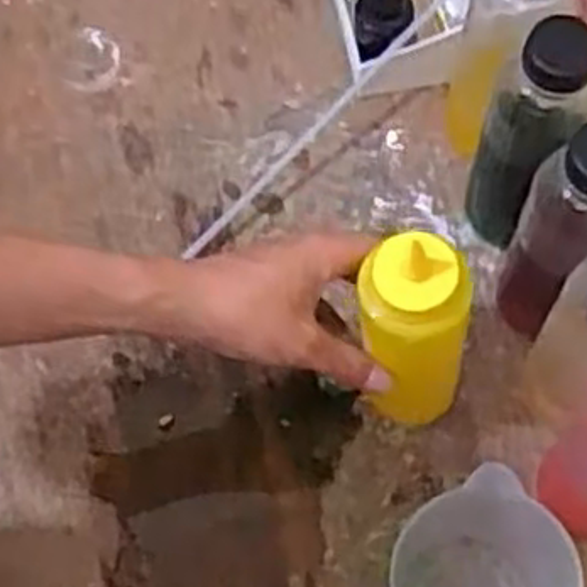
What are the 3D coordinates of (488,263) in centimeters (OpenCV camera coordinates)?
(13.4, -2.0, 76.5)

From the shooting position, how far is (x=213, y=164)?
31.62 inches

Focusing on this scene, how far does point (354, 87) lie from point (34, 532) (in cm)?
37.2

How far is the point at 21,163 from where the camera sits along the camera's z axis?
802 mm

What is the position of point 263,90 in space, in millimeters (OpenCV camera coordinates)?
(-21, -146, 834)

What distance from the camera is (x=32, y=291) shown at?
538 millimetres

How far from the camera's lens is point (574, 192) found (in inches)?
23.72

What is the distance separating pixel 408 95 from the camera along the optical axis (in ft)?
2.709

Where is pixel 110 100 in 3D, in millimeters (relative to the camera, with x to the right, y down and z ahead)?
(-130, -136, 827)

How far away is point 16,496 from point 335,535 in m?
0.205

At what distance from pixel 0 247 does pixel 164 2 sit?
1.283 ft

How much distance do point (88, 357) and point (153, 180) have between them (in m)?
0.138

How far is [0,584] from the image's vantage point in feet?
2.240

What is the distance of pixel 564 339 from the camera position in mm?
706

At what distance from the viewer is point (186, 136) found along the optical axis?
816 millimetres

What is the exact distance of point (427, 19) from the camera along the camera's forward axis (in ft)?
2.613
